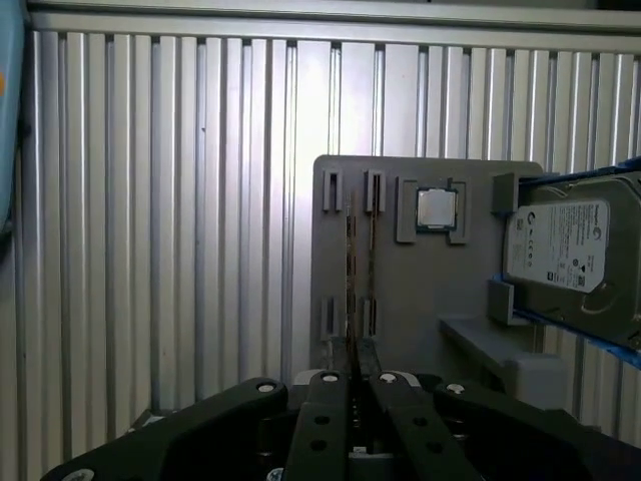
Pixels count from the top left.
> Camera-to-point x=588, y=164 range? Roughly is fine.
36 cm.
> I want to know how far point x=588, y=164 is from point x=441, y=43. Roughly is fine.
18 cm.
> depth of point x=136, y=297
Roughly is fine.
35 cm.
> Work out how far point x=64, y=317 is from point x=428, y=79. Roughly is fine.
39 cm.
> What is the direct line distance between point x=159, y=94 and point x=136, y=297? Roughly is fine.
18 cm.
